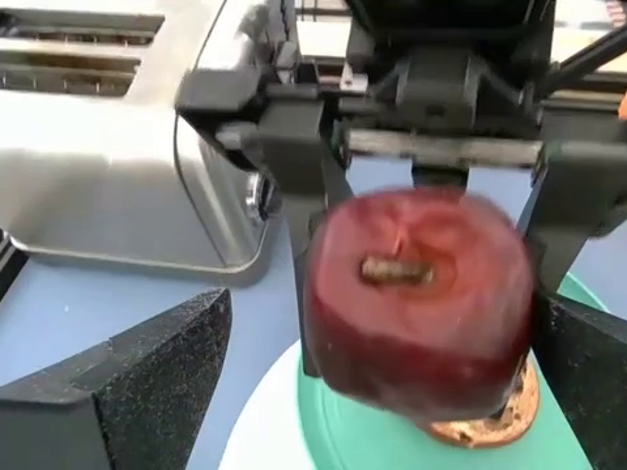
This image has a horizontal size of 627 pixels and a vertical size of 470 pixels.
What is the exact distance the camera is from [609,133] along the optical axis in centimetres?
12.2

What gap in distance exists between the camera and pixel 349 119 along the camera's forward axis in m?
0.15

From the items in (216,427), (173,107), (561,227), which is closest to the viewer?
(561,227)

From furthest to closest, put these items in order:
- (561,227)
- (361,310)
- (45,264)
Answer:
(45,264)
(561,227)
(361,310)

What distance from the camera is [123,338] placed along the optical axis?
78mm

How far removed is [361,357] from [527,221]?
0.07m

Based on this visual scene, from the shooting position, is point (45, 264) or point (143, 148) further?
point (45, 264)

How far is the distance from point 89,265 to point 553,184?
1.395ft

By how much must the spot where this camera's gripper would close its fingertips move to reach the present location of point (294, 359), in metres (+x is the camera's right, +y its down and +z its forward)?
(-0.034, 0.087, 0.258)

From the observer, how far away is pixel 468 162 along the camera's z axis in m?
0.15

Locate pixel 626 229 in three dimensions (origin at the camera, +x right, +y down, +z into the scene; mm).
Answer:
(327, -6, 416)

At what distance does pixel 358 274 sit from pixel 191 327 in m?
0.04

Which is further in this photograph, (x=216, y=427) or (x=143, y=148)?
(x=216, y=427)

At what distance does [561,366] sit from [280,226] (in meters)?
0.36

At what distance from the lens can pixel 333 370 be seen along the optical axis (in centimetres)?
10.6

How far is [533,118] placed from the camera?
133 millimetres

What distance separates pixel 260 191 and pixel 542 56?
0.26m

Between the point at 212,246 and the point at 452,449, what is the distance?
0.24 m

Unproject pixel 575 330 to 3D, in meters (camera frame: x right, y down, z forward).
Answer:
(0.055, 0.020, 0.084)

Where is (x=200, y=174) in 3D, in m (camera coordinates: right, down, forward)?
(-0.075, -0.041, 0.291)

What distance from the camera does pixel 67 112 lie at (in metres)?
0.29

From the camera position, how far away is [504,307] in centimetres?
9.2

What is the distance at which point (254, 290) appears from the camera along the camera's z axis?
1.337 feet

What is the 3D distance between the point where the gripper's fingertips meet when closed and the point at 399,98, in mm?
69

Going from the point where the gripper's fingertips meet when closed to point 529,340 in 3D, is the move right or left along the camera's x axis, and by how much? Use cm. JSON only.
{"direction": "right", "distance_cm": 3.4}

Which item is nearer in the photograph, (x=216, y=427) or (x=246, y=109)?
(x=246, y=109)

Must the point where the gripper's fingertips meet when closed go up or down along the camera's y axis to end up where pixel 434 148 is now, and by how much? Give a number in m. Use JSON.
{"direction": "up", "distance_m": 0.051}
